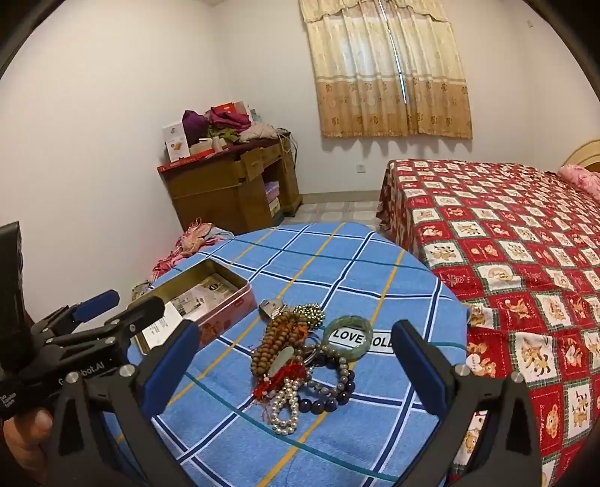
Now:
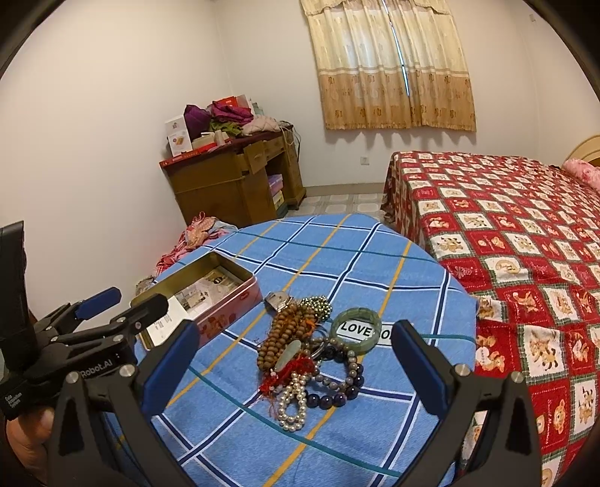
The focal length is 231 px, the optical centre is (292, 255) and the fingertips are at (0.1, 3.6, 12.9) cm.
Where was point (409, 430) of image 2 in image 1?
[399, 435]
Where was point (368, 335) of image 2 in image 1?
[360, 342]
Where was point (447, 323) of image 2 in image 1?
[437, 331]
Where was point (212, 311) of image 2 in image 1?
[207, 317]
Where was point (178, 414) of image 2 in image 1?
[173, 417]
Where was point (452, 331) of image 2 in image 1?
[442, 339]
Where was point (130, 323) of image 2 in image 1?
[124, 325]
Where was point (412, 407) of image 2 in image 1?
[402, 413]
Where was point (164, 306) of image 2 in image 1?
[160, 309]
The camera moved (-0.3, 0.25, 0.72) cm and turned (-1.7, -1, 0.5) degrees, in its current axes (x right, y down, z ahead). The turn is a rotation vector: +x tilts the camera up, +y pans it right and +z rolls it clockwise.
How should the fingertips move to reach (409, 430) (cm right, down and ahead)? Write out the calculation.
Match in image 1: (399, 435)
Lens distortion: too large to triangulate
Estimated depth: about 13.9 cm
Right of the camera: about 10.3 cm
Down from the camera: about 15.4 cm
From the fingertips = (right, down, depth) - fingertips = (10.3, 15.4, 13.9) - (0.1, 3.6, 12.9) = (10.2, 11.8, 1.0) cm
Between the fingers? no
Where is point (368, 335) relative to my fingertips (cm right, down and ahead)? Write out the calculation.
Match in image 1: (360, 342)
Lens distortion: small
Without the rotation = (360, 342) rotated by (1.7, 1, -0.5) degrees = (364, 334)
Parallax in x = 364 - 368 = -4 px, too small to triangulate
Estimated depth: about 26.0 cm
Right of the camera: about 9.3 cm
Down from the camera: about 9.7 cm
From the fingertips = (right, down, depth) - fingertips = (9.3, 9.7, 26.0) - (0.1, 3.6, 12.9) = (9.2, 6.1, 13.1) cm
Between the fingers? no
